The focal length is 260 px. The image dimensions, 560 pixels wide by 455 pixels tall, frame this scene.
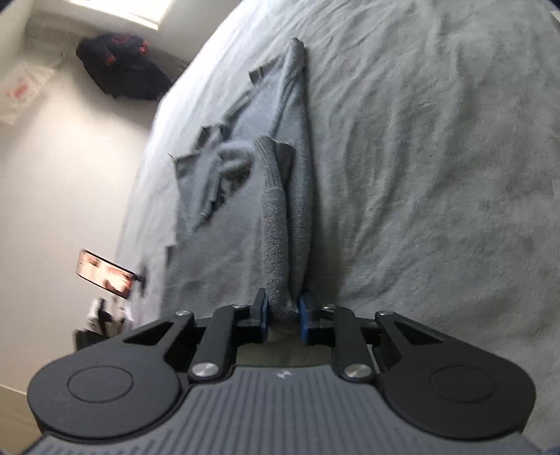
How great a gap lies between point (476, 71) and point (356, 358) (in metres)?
0.165

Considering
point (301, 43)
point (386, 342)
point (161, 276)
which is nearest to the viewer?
point (386, 342)

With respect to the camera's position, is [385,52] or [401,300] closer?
[401,300]

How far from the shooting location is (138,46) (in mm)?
1687

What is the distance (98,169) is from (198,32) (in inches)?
62.27

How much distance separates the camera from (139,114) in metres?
2.088

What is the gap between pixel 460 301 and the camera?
0.305 feet

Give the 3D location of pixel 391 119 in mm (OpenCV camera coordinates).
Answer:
(70, -72, 145)

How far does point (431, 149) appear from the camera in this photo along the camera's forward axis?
0.120 m

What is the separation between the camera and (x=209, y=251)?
287 mm

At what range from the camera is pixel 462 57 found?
10.5 cm

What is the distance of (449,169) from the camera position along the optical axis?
0.359 feet

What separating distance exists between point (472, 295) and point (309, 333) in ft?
0.243

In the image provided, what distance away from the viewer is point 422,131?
126mm

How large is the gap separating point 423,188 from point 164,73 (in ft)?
8.933

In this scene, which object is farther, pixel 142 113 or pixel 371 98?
pixel 142 113

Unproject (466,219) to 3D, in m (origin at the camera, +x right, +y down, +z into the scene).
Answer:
(0.086, -0.006, 0.099)
